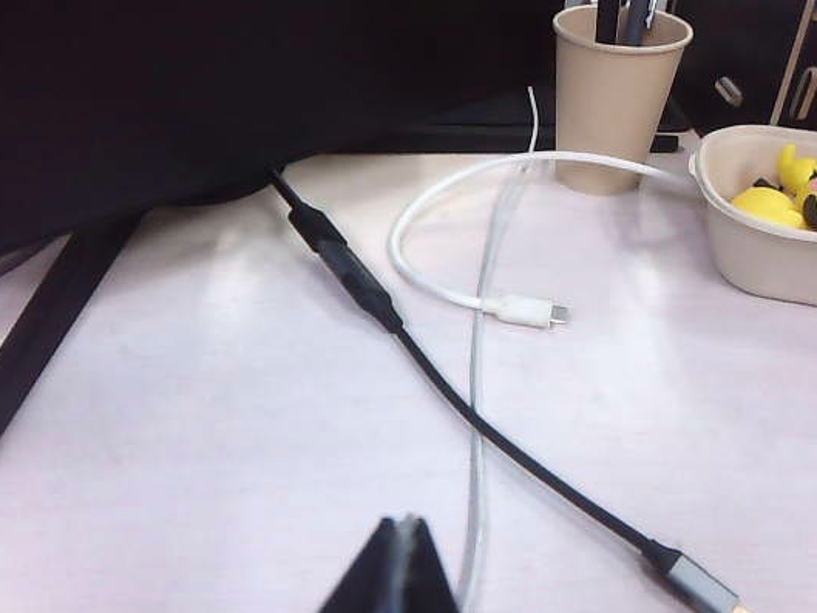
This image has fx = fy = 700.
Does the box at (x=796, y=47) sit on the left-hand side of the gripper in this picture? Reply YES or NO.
NO

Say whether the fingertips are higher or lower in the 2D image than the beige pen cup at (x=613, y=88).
lower

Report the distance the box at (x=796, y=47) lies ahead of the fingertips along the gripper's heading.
about 303 mm

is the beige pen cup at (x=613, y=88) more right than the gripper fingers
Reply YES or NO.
YES

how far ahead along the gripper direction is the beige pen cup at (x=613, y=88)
about 302 mm

